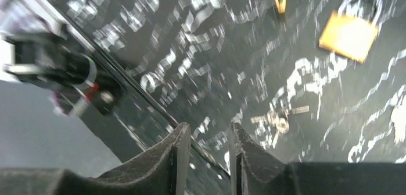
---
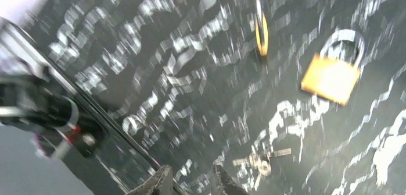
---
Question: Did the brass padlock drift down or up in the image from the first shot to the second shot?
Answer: down

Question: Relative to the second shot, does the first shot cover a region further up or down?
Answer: down

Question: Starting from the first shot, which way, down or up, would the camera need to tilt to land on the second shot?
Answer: up

